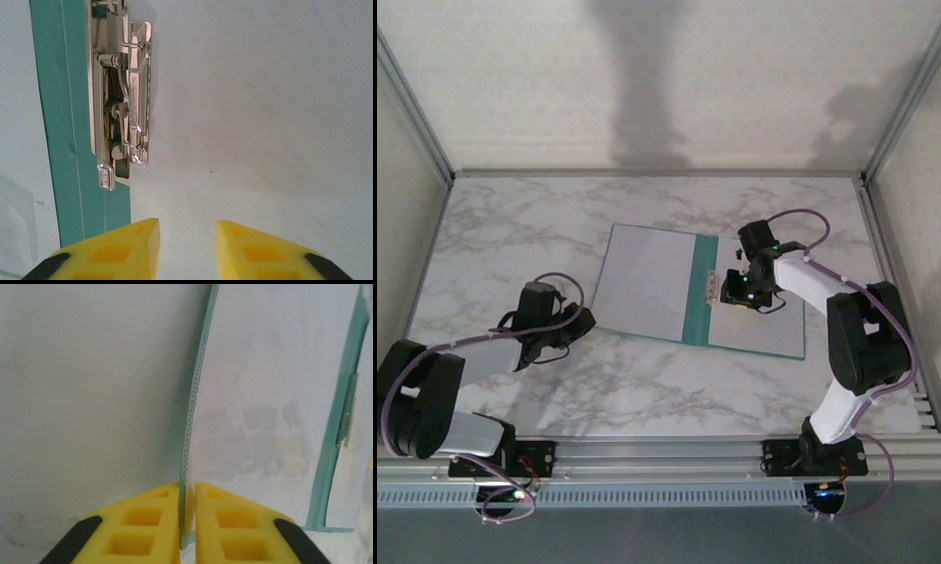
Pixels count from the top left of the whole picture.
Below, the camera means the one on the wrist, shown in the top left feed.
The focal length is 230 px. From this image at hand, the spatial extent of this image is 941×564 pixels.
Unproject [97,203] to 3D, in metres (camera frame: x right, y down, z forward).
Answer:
(-0.056, 0.039, 0.145)

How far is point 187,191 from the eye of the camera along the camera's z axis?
12.5 cm

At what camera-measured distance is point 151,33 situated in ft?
0.35

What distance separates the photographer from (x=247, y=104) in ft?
0.34

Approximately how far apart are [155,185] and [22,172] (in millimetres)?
100

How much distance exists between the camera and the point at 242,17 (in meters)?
0.10

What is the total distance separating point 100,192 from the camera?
0.466ft

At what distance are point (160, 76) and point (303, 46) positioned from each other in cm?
6.3

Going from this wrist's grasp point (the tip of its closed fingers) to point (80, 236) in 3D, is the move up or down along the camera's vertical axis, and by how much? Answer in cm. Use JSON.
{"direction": "down", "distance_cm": 3.0}

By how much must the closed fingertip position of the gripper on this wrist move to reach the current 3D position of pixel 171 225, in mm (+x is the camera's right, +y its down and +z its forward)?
(-10, 13, 41)

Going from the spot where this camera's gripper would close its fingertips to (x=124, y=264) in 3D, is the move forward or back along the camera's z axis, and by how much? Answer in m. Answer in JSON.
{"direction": "back", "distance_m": 0.034}

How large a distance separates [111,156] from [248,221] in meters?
0.08

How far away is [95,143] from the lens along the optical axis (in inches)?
5.14

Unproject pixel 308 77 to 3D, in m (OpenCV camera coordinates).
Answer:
(0.051, -0.027, 0.094)

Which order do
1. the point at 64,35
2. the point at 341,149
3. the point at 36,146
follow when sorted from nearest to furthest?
the point at 341,149 → the point at 64,35 → the point at 36,146

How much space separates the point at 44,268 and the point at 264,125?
9.4cm

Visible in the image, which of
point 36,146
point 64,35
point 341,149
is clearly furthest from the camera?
point 36,146

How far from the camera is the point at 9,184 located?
0.17m

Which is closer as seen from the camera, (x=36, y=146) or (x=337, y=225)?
(x=337, y=225)

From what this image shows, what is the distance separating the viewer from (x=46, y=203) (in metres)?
0.16

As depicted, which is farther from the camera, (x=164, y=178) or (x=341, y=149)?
(x=164, y=178)

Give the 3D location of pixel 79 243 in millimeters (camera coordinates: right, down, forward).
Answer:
(-33, 31, 70)

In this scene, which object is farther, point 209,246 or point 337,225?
point 209,246

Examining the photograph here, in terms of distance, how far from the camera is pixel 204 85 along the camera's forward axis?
107 mm

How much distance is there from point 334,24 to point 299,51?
15 mm

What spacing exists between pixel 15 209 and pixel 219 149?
0.532 feet

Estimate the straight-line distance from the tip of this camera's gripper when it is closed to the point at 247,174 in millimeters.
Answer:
40
